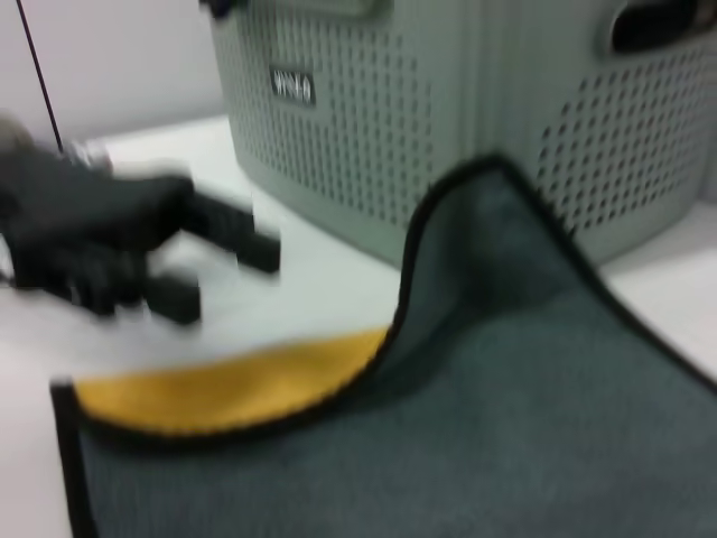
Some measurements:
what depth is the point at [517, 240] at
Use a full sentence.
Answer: The estimated depth of the point at [517, 240] from the camera is 375 millimetres.
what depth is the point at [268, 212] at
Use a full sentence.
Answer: The estimated depth of the point at [268, 212] from the camera is 541 millimetres.
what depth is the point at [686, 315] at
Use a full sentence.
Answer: The estimated depth of the point at [686, 315] from the camera is 384 millimetres.
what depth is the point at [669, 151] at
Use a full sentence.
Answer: The estimated depth of the point at [669, 151] from the camera is 425 millimetres.
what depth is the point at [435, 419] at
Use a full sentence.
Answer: The estimated depth of the point at [435, 419] from the camera is 305 millimetres.
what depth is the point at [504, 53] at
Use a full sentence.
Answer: The estimated depth of the point at [504, 53] from the camera is 321 millimetres.
